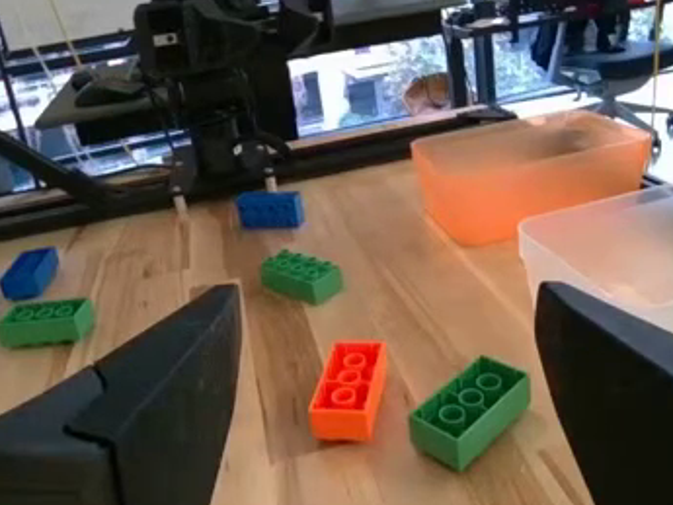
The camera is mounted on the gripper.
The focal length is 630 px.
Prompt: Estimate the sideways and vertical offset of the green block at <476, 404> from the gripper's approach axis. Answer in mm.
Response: Aligning the claw with the green block at <476, 404> in gripper coordinates takes 63 mm to the right and 157 mm down.

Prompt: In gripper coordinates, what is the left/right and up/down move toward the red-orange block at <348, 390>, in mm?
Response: To center the red-orange block at <348, 390> on the tool axis, the gripper moves 3 mm to the left and 167 mm down.

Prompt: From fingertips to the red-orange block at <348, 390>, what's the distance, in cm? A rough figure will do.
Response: The fingertips are 26 cm from the red-orange block at <348, 390>.

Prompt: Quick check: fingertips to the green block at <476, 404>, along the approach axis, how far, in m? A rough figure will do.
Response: Around 0.17 m to go.

